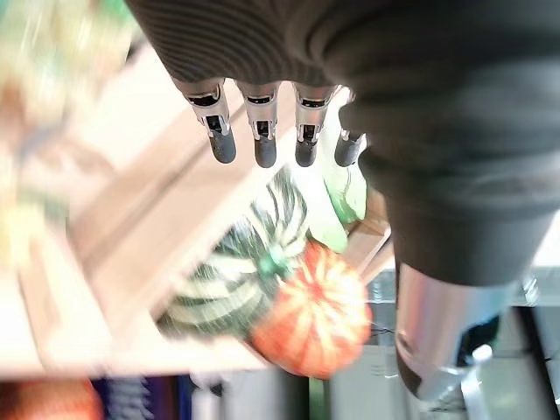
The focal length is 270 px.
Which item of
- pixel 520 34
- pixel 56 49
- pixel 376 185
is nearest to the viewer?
pixel 520 34

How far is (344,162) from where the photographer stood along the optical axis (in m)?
0.159

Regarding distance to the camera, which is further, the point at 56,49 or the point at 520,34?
the point at 56,49

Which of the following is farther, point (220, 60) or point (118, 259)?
point (118, 259)

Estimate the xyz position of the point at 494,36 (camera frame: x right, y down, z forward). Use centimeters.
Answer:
(2.9, -2.6, 3.7)

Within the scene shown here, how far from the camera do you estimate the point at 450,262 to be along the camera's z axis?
57 mm

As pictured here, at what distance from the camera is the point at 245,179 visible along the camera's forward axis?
211mm

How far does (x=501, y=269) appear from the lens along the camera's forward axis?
0.055 metres

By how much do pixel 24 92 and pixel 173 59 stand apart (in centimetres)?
19.9

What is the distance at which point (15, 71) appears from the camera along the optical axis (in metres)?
0.183

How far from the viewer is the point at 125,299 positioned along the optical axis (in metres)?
0.196

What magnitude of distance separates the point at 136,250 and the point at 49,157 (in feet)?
0.360

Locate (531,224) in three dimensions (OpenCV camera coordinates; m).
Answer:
(0.045, 0.000, 0.050)

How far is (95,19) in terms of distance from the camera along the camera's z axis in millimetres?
196

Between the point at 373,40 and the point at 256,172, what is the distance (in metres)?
0.174

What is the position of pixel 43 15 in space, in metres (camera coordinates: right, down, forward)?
(-0.160, -0.139, 0.177)

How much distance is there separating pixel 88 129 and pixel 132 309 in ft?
0.523

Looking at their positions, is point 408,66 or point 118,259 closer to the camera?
point 408,66

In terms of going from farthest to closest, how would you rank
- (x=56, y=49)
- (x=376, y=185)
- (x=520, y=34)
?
(x=56, y=49) > (x=376, y=185) > (x=520, y=34)

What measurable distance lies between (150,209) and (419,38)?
232mm

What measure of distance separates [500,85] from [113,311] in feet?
0.758

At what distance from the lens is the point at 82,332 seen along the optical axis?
17.7 cm

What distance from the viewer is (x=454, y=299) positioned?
6.1cm
